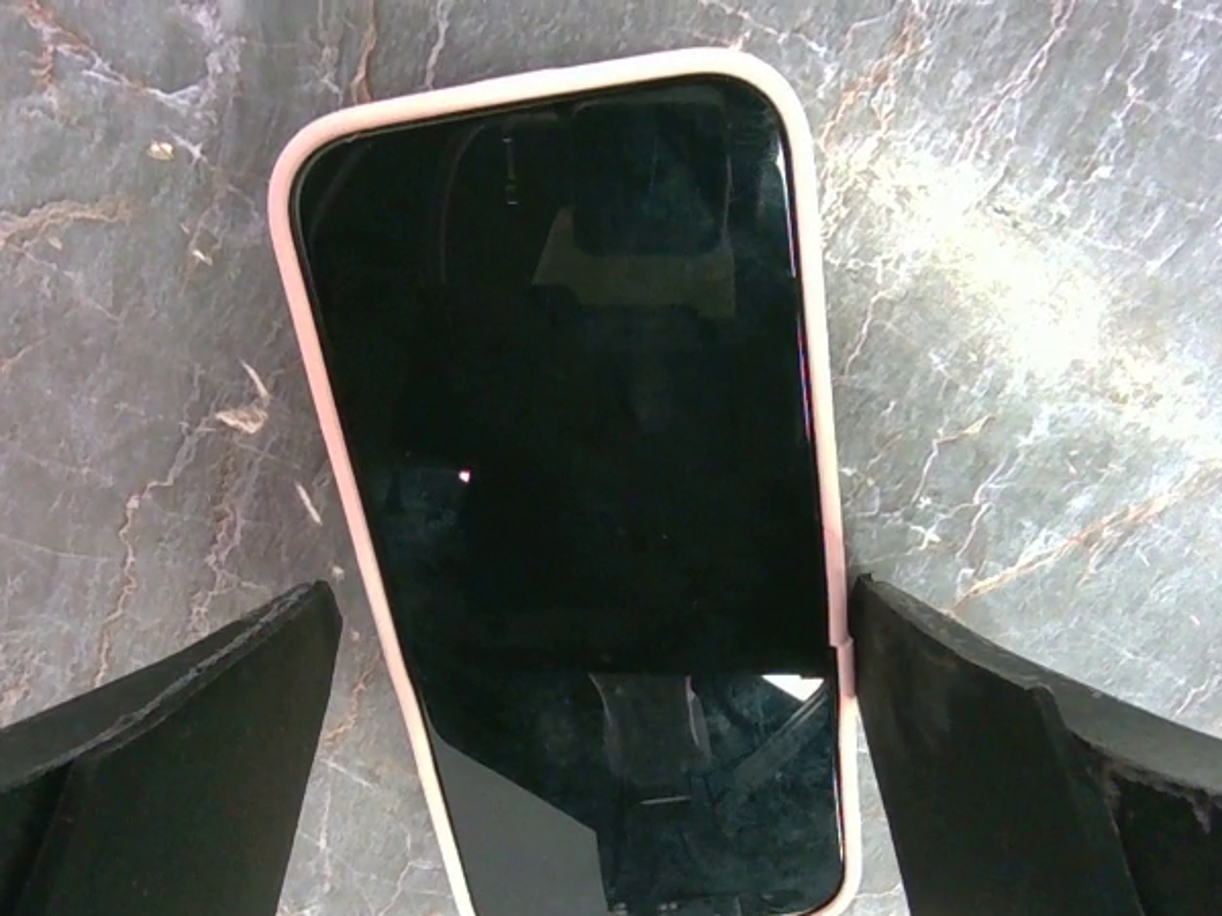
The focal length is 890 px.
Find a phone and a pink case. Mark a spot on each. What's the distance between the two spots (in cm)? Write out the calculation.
Phone: pixel (543, 229), depth ≈ 12.7 cm
Pink case: pixel (682, 62), depth ≈ 11.7 cm
Offset across the image ≈ 2.8 cm
Depth offset = 12.7 − 11.7 = 1.0 cm
Total distance = √(offset across the image² + depth offset²) = √(2.8² + 1.0²) = 3.0 cm
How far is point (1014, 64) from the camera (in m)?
0.123
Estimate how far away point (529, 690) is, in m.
0.150
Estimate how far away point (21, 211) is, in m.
0.136
